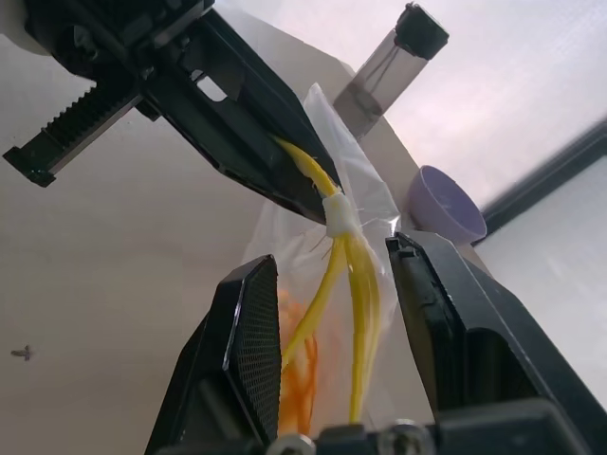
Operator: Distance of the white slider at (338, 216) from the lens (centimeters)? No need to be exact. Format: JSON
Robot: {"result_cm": 11}
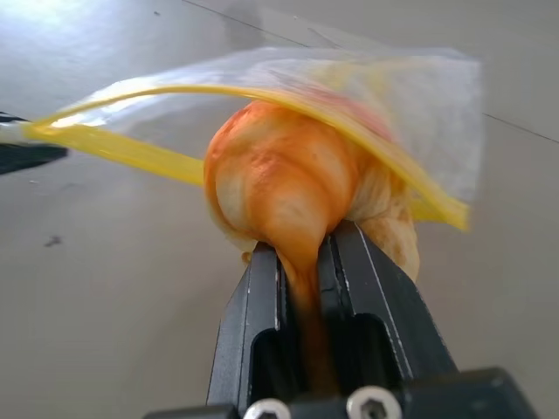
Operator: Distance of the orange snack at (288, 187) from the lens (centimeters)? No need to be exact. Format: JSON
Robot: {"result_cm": 7}
